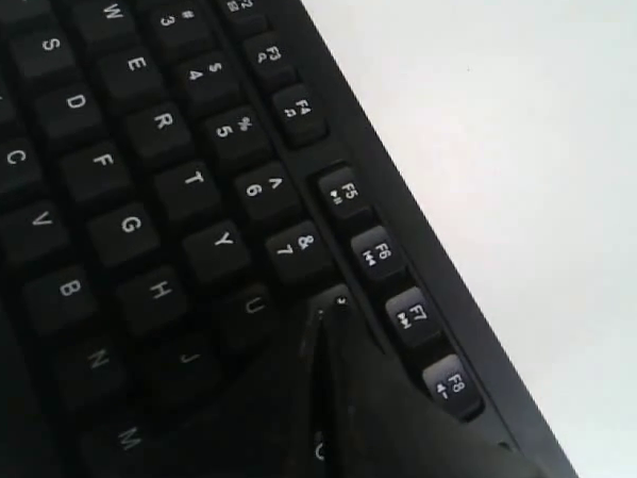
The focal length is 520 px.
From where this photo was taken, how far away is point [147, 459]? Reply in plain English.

It's 5.7 cm away.

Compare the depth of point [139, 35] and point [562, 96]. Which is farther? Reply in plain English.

The more distant is point [562, 96].

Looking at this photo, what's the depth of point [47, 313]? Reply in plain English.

I'd estimate 12.4 cm.

